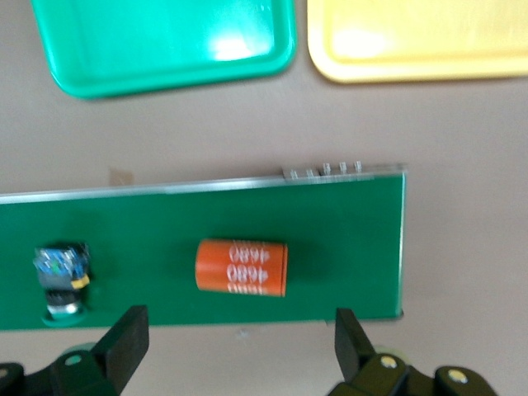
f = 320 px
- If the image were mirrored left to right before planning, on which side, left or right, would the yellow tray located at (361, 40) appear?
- left
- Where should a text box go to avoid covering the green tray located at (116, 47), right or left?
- right
